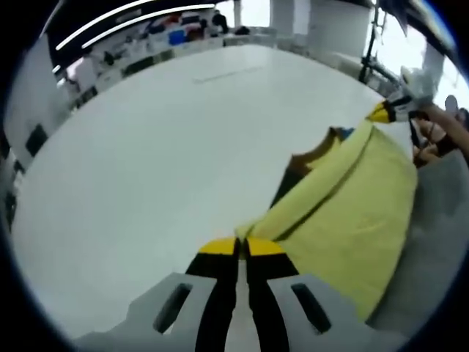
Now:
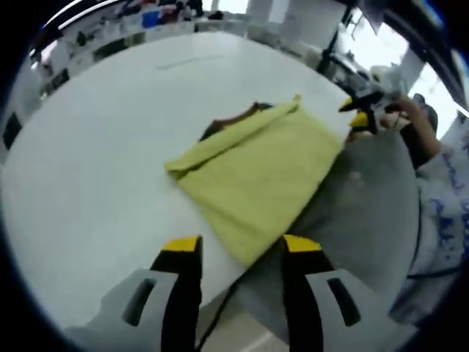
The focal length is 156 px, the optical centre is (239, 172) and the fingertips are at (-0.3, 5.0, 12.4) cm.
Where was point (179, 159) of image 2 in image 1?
[264, 226]
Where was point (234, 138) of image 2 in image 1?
[328, 186]
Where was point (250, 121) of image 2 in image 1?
[340, 156]
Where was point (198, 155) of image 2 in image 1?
[288, 218]
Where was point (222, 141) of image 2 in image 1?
[314, 192]
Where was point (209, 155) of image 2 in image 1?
[300, 216]
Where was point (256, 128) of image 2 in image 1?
[349, 166]
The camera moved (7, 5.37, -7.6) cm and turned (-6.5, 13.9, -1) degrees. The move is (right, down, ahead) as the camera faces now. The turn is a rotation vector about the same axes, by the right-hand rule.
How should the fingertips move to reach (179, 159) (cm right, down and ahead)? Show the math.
Match in image 1: (264, 226)
Lens distortion: small
With the camera's turn undone = (264, 226) rotated by (6.5, -13.9, 1) degrees = (225, 207)
Parallax in y = 207 - 159 = 48 px
Pixels from centre = 207 - 172 = 35 px
Depth = (focal length × move down - pixels from centre × move ahead) / parallax = (156 × 5.37 - 35 × (-7.6)) / 48 = (837.72 - (-266)) / 48 = 1103.72 / 48 = 23.0 cm
Right of the camera ≈ -9.2 cm
Down from the camera ≈ -1.9 cm
Offset = (right, down, depth) - fingertips = (-9.2, -1.9, 23.0) - (-0.3, 5.0, 12.4) = (-8.9, -6.9, 10.6) cm
Between the fingers? no
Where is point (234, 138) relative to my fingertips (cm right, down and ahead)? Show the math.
Match in image 1: (328, 186)
Lens distortion: too large to triangulate
Depth ≈ 25.9 cm
Right of the camera = (x - centre x) × depth / focal length = (234 - 239) × 25.9 / 156 = -0.8 cm
Down from the camera = (y - centre y) × depth / focal length = (138 - 172) × 25.9 / 156 = -5.6 cm
Offset = (right, down, depth) - fingertips = (-0.8, -5.6, 25.9) - (-0.3, 5.0, 12.4) = (-0.5, -10.6, 13.5) cm
Between the fingers? no
